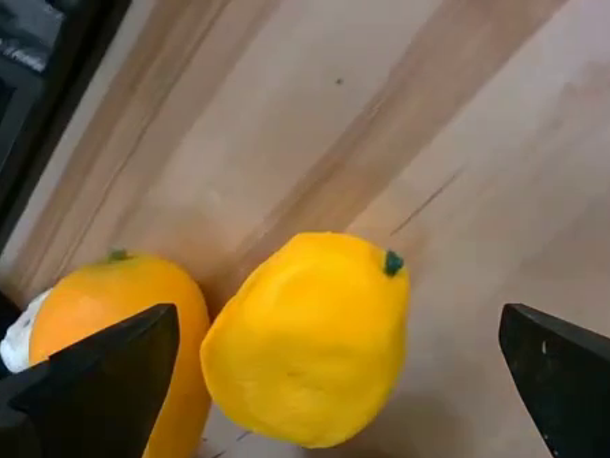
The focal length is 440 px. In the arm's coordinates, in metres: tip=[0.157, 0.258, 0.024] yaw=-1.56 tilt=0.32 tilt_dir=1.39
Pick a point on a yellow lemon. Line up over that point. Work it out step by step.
Yellow lemon: pixel (303, 347)
Where the gripper would land: (345, 327)
Gap right in the image ≈ -0.007 m
Gap up in the image ≈ -0.001 m
Image right, in the arm's axes = (cos(yaw), sin(yaw)) = (cos(-1.56), sin(-1.56)) = (0.011, -1.000)
Image up, in the arm's axes = (-sin(yaw), cos(yaw)) = (1.000, 0.011)
Move = gap right · image right + gap up · image up = -0.007 · (0.011, -1.000) + (-0.001) · (1.000, 0.011) = (-0.001, 0.007) m
Goal = tip + move = (0.157, 0.258) + (-0.001, 0.007) = (0.156, 0.265) m
Length of the move = √((-0.001)² + 0.007²) = 0.007 m
Lined up already (within 0.02 m)? 0.007 < 0.02, so yes
